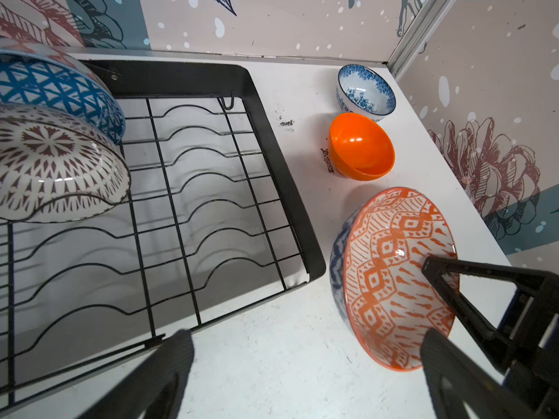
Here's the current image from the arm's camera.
> From what the wrist cam shows, up or down to be dead-on the white lattice bowl at x=49, y=169?
up
> 30 centimetres forward along the gripper axis — would that still leave it short of the white lattice bowl at x=49, y=169? (yes/no)
no
> In order to align with the glossy orange bowl at x=361, y=150, should the arm translate left or right?
right
> what's the forward distance to the glossy orange bowl at x=361, y=150 from the fingertips along the gripper's axis
32.9 centimetres
> Which way to the white lattice bowl at x=49, y=169 from the tool tip, left or right?
left
